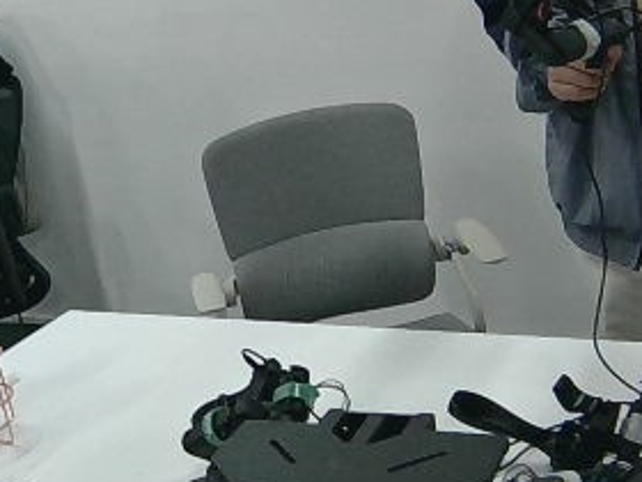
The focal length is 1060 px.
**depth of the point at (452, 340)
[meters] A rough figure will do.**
~1.4m.

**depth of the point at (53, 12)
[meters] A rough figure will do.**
~3.0m.

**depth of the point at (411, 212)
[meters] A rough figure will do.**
~2.2m.

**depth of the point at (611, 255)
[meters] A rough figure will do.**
~1.5m.

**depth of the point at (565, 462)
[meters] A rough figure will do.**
~1.0m.

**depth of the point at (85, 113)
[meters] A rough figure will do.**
~3.1m.

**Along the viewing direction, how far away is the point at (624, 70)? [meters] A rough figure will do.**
~1.4m.

